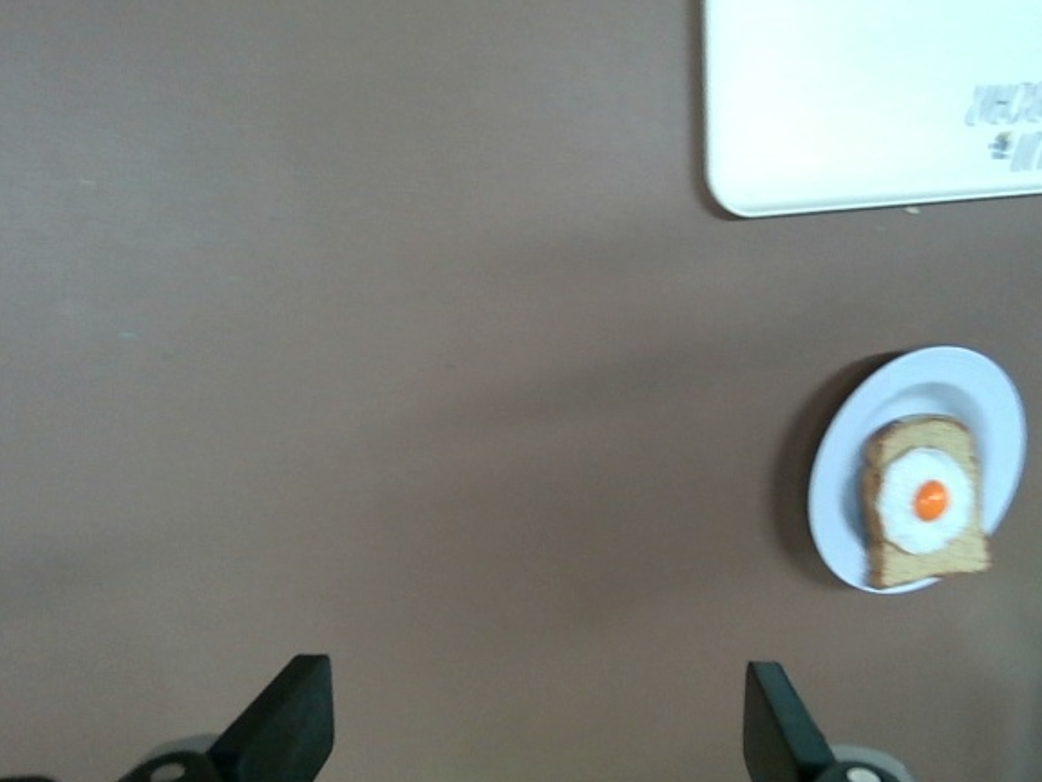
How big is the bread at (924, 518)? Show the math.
True span ≈ 13.7 cm
Endpoints: (913, 419), (931, 576)
Apparent span = √((931 - 913)² + (576 - 419)²) = 158 px
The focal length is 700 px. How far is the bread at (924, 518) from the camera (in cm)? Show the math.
Depth = focal length × true span / apparent span = 700 × 13.7 / 158 = 60.7 cm
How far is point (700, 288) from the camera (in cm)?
51.8
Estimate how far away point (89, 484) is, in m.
0.429
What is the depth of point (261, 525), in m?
0.467
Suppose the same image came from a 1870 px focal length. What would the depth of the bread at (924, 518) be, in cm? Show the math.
Depth = focal length × true span / apparent span = 1870 × 13.7 / 158 = 162.1 cm
